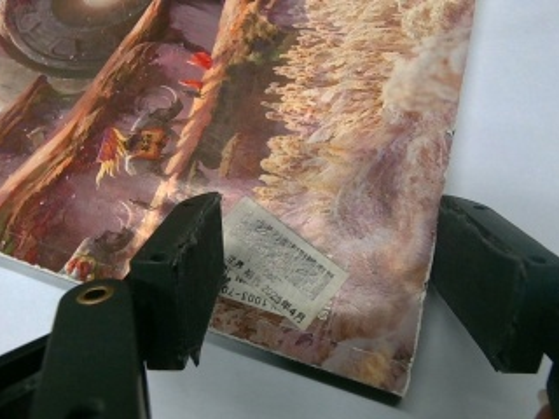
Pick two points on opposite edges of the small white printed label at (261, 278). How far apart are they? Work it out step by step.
True size: about 2.2 cm
Edges: (243, 302), (296, 235)
Size in the image = sqrt((296 - 243)^2 + (302 - 235)^2) = 85 px
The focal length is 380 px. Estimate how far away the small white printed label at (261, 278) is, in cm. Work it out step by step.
Distance from the camera = focal length * true size / size in the image = 380 * 2.2 / 85 = 9.8 cm
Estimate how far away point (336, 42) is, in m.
0.148
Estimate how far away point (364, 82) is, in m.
0.135
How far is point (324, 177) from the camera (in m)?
0.112
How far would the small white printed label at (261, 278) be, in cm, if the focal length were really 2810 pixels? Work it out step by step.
Distance from the camera = focal length * true size / size in the image = 2810 * 2.2 / 85 = 72.7 cm
